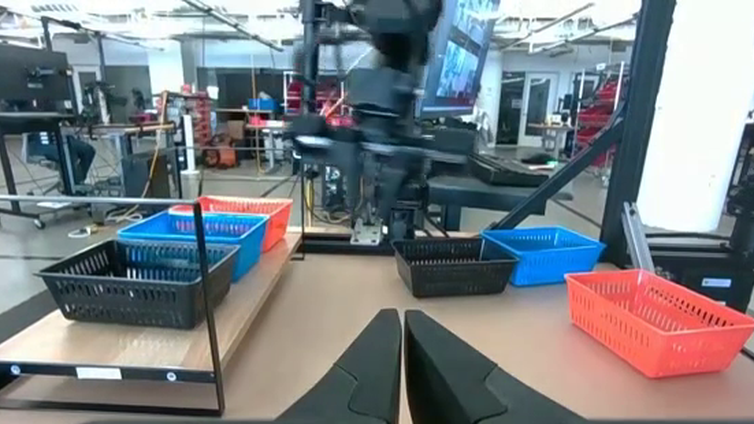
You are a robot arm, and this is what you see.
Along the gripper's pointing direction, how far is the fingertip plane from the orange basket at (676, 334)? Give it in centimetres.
Estimated 28.0 centimetres.
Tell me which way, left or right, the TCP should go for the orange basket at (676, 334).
Right!
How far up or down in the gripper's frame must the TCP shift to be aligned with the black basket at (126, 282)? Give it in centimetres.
Go 11.0 centimetres down.
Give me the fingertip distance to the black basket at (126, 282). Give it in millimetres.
About 372 millimetres straight-line.
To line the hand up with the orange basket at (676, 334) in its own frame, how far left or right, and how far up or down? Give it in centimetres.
You'd move 29.6 centimetres right and 16.8 centimetres down.
